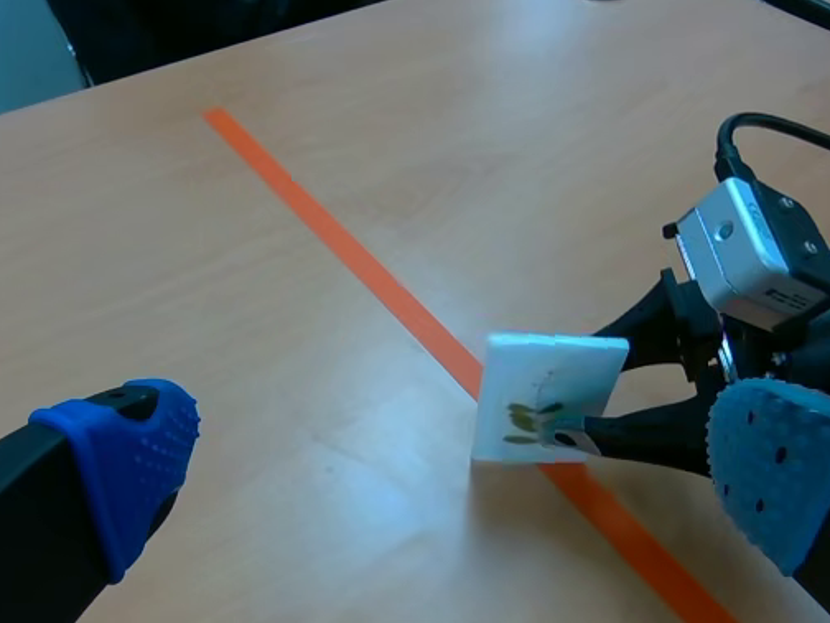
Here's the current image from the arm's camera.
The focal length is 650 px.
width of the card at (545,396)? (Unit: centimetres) 6.0
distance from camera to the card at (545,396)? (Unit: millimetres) 298
